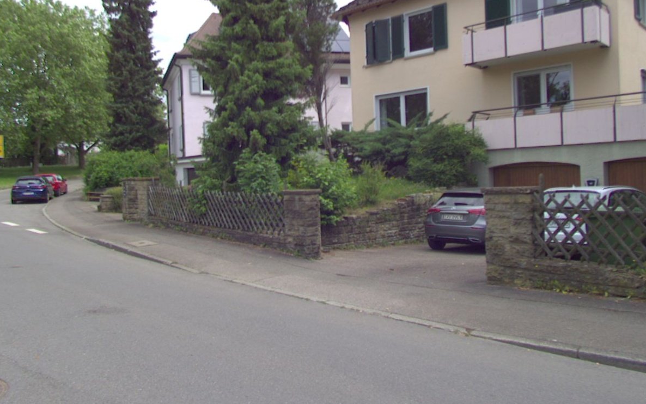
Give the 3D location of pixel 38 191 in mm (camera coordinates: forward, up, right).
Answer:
(27843, 546, -15079)

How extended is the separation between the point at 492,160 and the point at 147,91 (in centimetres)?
2225

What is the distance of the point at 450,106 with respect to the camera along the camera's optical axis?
19283 mm

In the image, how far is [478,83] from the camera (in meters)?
18.5

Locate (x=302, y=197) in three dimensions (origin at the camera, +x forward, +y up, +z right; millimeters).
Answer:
(10102, 76, -385)

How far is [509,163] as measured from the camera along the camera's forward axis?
17.0 metres

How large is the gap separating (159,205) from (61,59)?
4491cm

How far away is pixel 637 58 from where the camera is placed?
1750 centimetres

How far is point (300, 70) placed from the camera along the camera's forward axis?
13995 millimetres

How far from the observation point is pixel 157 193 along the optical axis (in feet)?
49.5

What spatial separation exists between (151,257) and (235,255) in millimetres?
1664

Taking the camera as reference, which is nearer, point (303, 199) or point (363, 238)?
point (303, 199)

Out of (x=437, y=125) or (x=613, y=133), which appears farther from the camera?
(x=437, y=125)

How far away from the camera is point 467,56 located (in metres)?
17.3

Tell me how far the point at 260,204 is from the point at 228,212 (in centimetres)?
92

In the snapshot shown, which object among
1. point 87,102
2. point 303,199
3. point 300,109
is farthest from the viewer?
point 87,102

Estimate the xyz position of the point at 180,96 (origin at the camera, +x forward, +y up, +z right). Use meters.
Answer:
(30.25, 5.86, -8.16)

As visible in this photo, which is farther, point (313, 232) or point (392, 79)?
point (392, 79)

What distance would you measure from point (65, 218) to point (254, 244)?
11.4 metres

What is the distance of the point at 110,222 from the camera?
1728cm

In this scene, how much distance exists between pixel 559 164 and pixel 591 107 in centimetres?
183

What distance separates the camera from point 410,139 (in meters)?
17.9

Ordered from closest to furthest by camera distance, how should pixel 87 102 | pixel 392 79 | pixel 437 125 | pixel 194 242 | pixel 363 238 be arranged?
pixel 194 242, pixel 363 238, pixel 437 125, pixel 392 79, pixel 87 102
